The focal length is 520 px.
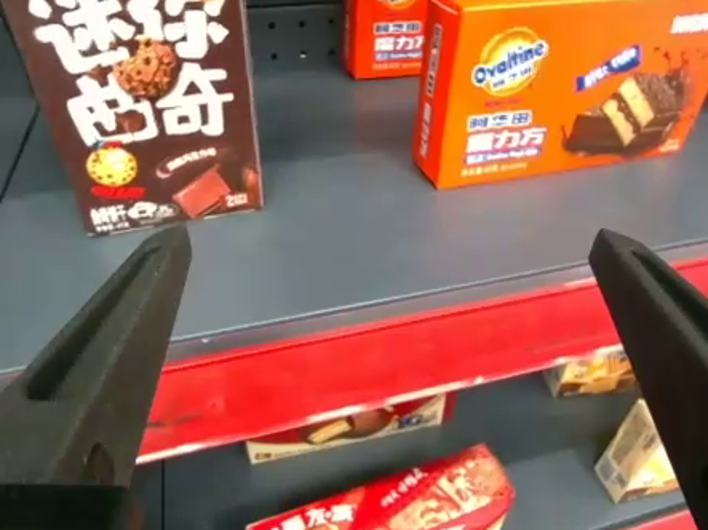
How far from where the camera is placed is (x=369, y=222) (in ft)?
0.940

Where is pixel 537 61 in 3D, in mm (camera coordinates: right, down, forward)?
(100, -111, 278)

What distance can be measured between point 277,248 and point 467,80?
0.440 ft

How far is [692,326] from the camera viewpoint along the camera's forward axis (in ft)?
0.294

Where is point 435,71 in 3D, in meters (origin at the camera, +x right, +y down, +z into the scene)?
(0.045, -0.106, 0.282)

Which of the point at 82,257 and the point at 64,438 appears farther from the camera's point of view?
the point at 82,257

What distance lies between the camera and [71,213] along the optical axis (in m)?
0.291

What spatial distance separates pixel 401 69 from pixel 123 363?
421 mm

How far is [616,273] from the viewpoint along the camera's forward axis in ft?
0.360

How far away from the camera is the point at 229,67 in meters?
0.242

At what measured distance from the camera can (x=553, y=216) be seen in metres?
0.295

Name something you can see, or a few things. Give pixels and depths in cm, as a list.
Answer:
- brown box (136, 93): 23.6 cm

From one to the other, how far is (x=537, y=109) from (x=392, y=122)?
0.393 ft

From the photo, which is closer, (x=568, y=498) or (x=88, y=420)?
(x=88, y=420)

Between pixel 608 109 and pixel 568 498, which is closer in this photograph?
pixel 608 109

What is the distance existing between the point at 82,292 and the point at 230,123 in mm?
107

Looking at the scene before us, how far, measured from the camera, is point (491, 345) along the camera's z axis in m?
0.251

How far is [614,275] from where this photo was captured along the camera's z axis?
111mm
